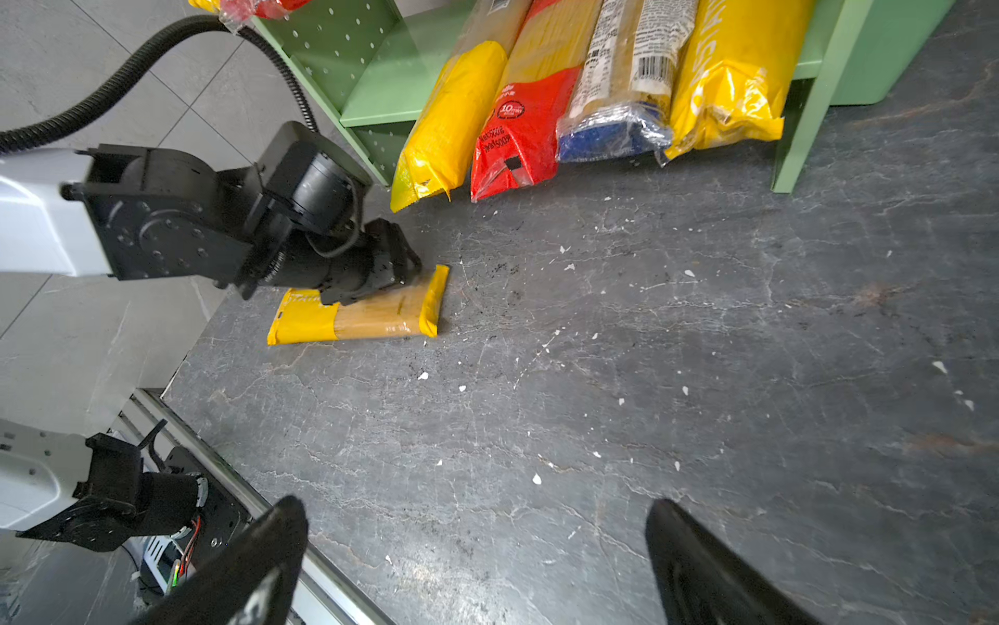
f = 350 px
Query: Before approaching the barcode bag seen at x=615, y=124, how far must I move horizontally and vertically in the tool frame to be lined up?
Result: 9.5 centimeters to the right, then 8.7 centimeters up
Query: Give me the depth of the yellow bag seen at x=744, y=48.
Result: 19.8 centimeters
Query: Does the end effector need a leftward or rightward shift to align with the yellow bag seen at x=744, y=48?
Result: Right
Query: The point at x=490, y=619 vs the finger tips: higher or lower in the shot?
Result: Lower
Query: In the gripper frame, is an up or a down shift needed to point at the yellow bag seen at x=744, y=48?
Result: Up
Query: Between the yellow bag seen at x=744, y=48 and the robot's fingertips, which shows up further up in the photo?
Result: The yellow bag seen at x=744, y=48
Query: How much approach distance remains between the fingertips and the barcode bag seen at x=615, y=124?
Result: 19.7 centimeters
